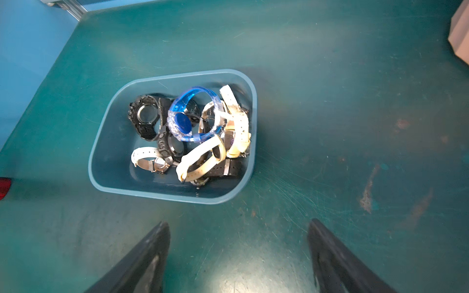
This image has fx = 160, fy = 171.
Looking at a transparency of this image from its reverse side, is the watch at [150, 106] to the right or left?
Right.
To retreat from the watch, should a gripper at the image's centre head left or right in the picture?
Right.
